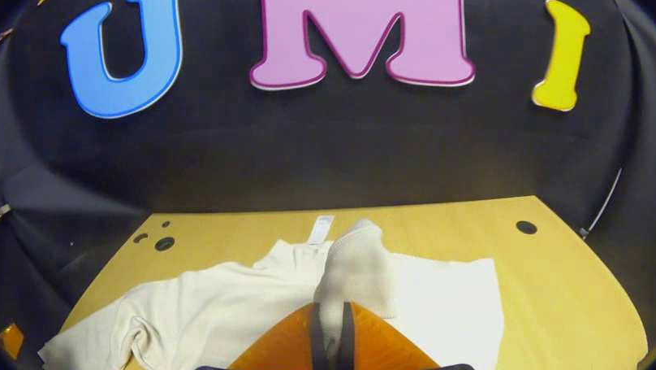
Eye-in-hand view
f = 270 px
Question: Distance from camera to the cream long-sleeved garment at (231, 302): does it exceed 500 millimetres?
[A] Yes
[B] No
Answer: B

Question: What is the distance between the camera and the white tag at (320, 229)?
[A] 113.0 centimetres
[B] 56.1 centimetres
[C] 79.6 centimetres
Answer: B

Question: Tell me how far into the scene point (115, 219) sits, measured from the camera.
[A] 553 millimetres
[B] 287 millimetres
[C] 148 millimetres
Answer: A

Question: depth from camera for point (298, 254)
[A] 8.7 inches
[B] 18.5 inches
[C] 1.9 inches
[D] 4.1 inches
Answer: B

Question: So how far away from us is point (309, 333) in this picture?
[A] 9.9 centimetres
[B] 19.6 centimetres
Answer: A

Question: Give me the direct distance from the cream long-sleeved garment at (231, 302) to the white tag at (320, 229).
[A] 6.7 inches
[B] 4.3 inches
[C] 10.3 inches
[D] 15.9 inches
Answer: C

